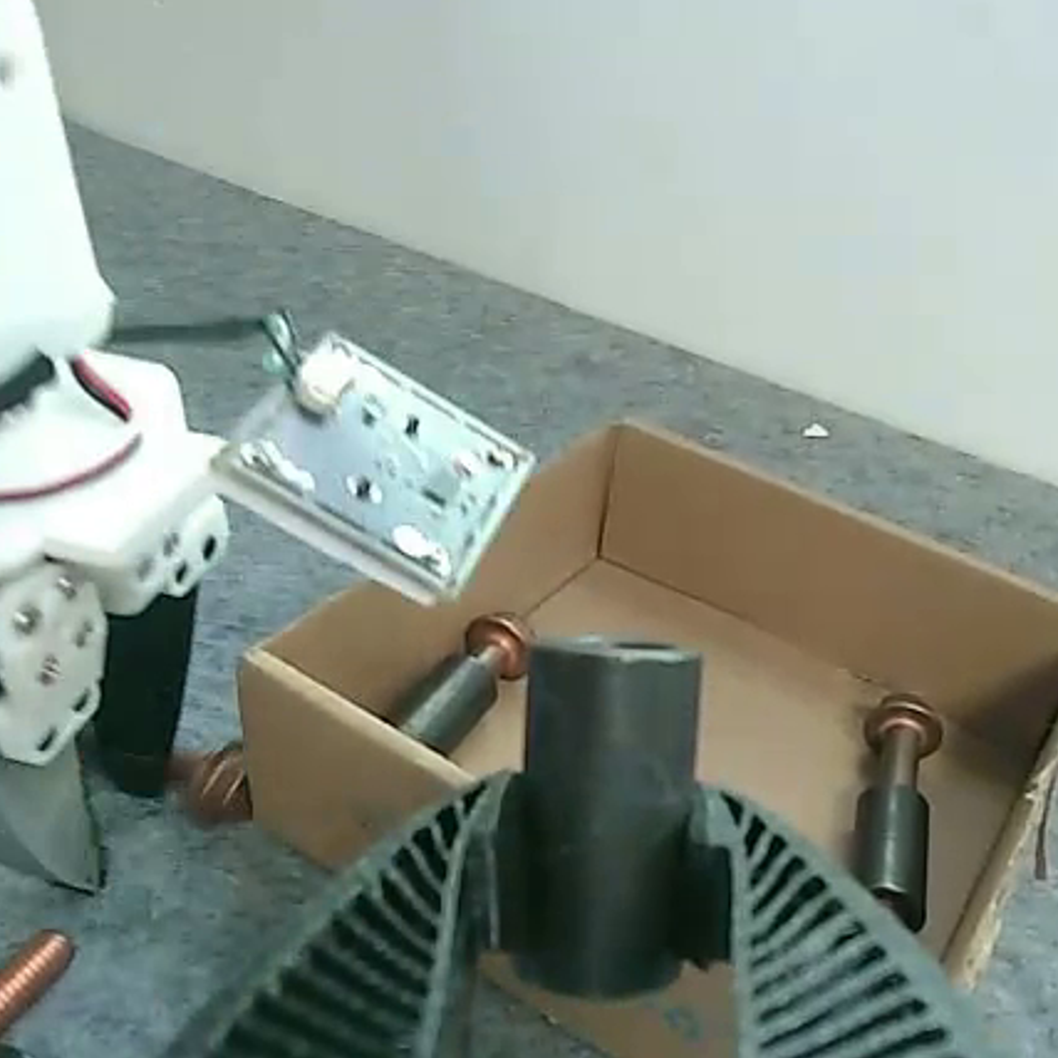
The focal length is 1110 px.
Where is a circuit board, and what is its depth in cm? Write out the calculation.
Location: (372, 459)
Opposite edges: (259, 403), (495, 535)
Span in pixels = √((495 - 259)² + (535 - 403)²) = 270 px
Real span ≈ 4.0 cm
Depth = focal length · real span / span in pixels = 1110 · 4.0 / 270 = 16.4 cm
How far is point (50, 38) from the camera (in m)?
0.621
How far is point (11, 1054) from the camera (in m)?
0.198
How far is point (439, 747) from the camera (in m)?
0.275
